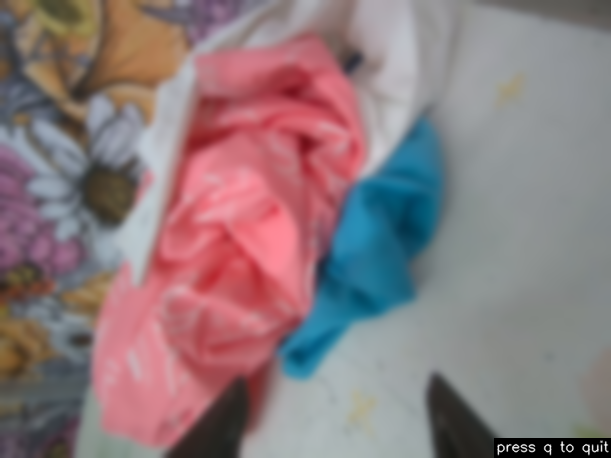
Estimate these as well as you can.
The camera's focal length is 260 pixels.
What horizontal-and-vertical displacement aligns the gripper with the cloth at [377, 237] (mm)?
right by 26, up by 22
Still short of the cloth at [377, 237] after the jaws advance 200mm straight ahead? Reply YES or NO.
NO
